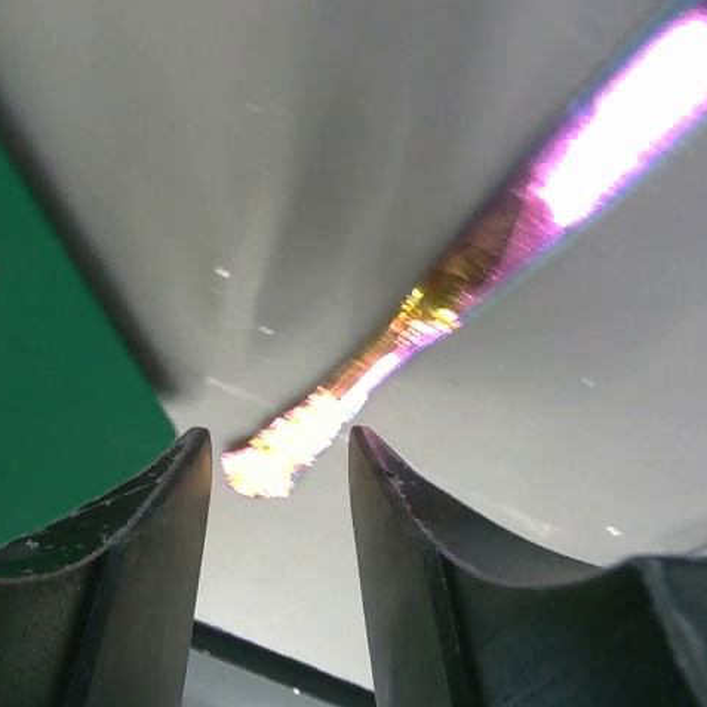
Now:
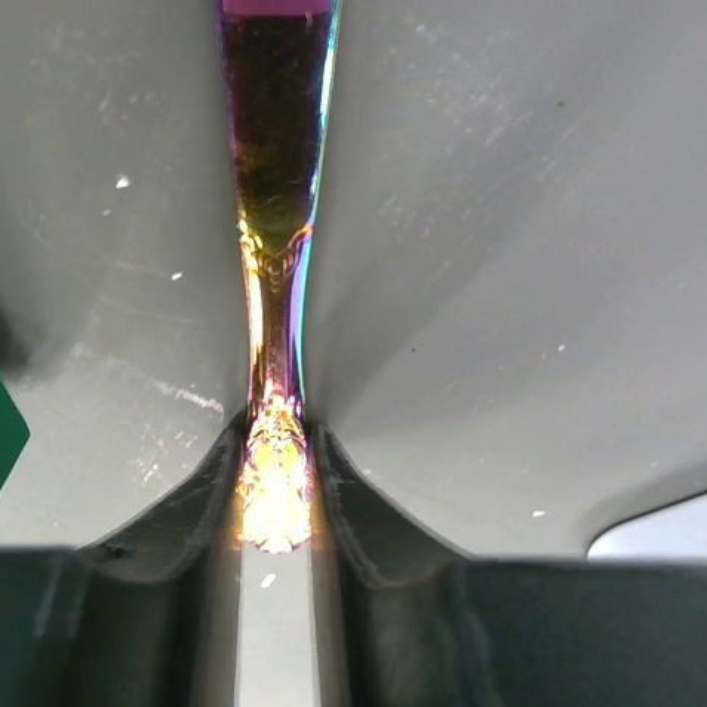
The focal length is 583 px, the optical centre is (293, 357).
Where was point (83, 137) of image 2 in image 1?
[200, 247]
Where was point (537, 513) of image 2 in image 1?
[612, 536]
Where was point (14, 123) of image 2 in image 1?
[160, 242]
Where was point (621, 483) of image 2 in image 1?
[695, 515]
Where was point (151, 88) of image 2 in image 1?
[236, 216]
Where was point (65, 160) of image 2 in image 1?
[191, 261]
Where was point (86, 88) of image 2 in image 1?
[198, 219]
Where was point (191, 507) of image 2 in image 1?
on the gripper
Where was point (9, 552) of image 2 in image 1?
on the gripper
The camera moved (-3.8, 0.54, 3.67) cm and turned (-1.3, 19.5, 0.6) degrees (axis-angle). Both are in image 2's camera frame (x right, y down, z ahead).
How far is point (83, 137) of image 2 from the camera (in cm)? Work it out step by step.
Same point in image 1: (200, 247)
Lens distortion: small
Corrected for the turn = (200, 247) rotated by (1.3, -19.5, -0.6) degrees = (-27, 221)
Parallax in x = -27 − 83 = -110 px
Pixels from centre = -27 − 293 = -320 px
Depth = (focal length × move right − pixels from centre × move ahead) ÷ parallax = (583 × (-3.8) − (-320) × 3.67) ÷ (-110) = (-2215.4 − (-1174.4)) ÷ (-110) = -1041 ÷ (-110) = 9.5 cm
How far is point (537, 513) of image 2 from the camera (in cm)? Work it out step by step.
Same point in image 1: (612, 536)
Lens distortion: small
Corrected for the turn = (612, 536) rotated by (1.3, -19.5, -0.6) degrees = (388, 501)
Parallax in x = 388 − 537 = -149 px
Pixels from centre = 388 − 293 = 95 px
Depth = (focal length × move right − pixels from centre × move ahead) ÷ parallax = (583 × (-3.8) − 95 × 3.67) ÷ (-149) = (-2215.4 − 348.65) ÷ (-149) = -2564.05 ÷ (-149) = 17.2 cm
